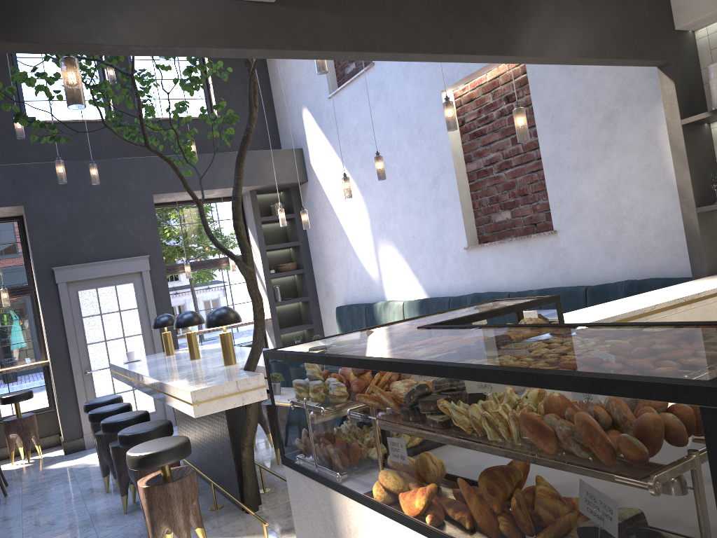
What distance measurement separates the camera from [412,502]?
1613 millimetres

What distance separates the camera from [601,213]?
15.8 feet

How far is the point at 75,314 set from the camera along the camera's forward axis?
7536 millimetres

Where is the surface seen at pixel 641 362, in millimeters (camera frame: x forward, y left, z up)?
(1099, -500, -155)

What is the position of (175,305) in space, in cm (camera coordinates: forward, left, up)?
(886, 261, -44)

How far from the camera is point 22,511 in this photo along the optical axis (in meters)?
5.38

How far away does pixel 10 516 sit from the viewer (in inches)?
208

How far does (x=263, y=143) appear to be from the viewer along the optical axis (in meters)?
9.70

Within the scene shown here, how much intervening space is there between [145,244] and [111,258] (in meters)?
0.45

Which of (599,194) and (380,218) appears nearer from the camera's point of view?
(599,194)

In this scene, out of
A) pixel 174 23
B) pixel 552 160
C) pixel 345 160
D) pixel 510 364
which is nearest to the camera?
pixel 510 364

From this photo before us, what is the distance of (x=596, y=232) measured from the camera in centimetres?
486

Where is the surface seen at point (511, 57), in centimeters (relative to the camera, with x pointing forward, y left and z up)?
(320, -79, 112)

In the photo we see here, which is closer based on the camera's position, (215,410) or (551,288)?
(215,410)

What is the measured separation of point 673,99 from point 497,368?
11.0 ft

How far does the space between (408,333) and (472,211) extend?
14.2 ft

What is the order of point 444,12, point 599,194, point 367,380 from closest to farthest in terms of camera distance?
point 367,380
point 444,12
point 599,194

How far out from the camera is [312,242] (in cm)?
937

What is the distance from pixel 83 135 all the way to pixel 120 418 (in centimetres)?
507

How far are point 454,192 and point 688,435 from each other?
18.1ft

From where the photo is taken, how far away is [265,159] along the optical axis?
8.88 metres

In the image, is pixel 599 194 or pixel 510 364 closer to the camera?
pixel 510 364

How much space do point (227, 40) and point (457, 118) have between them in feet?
13.7
